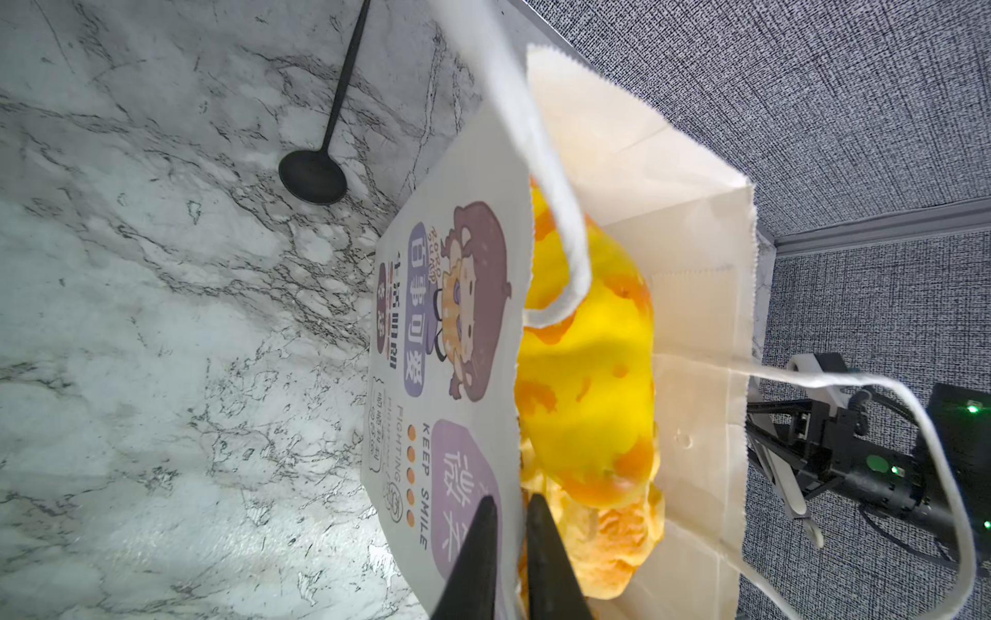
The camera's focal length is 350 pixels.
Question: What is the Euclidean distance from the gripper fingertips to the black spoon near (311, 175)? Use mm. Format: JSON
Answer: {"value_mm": 298}

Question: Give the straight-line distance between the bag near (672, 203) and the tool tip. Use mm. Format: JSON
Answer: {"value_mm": 134}

